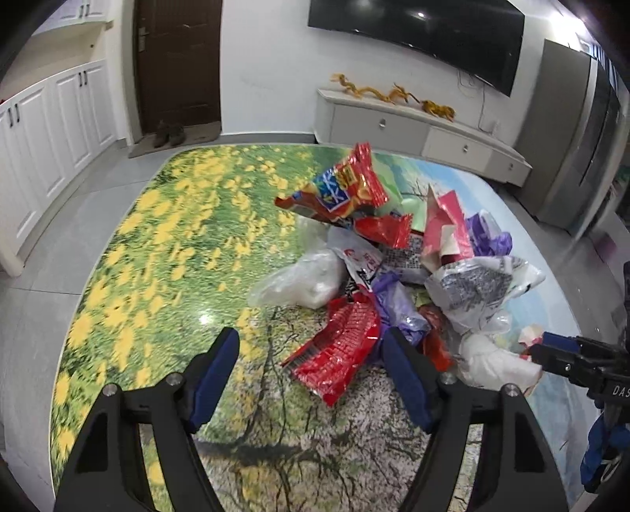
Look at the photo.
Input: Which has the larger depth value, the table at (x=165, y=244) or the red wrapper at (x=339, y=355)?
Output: the table
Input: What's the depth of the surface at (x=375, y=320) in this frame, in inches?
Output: 5.3 inches
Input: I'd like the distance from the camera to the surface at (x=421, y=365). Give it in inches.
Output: 3.1 inches
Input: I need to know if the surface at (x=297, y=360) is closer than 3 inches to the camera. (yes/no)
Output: no
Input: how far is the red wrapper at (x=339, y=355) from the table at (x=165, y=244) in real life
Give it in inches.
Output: 7.0 inches
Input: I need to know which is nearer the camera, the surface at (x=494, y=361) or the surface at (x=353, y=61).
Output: the surface at (x=494, y=361)
